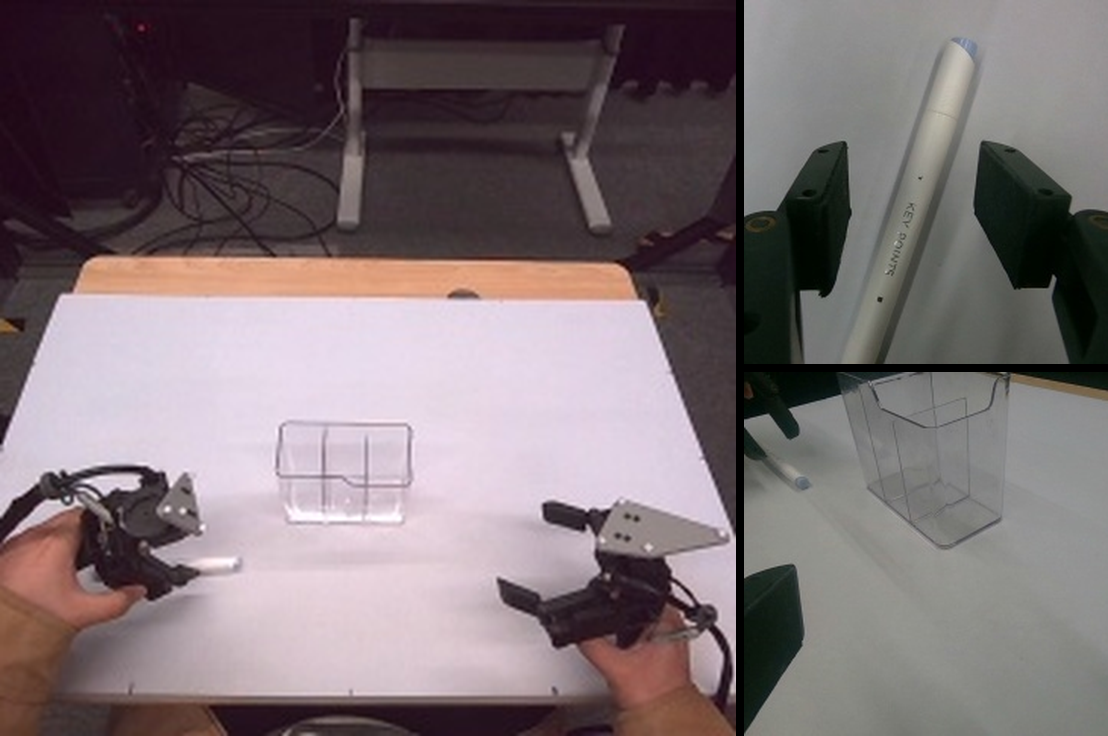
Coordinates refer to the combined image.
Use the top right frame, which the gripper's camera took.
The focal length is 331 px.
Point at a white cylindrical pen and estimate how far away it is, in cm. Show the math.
Location: (926, 188)
Edge pixels: (896, 198), (926, 208)
Size in pixels = √((926 − 896)² + (208 − 198)²) = 32 px
True size ≈ 1.2 cm
Distance from the camera = focal length × true size ÷ size in pixels = 331 × 1.2 ÷ 32 = 12.4 cm
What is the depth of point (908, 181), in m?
0.125
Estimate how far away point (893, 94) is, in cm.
13.5
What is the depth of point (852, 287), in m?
0.140
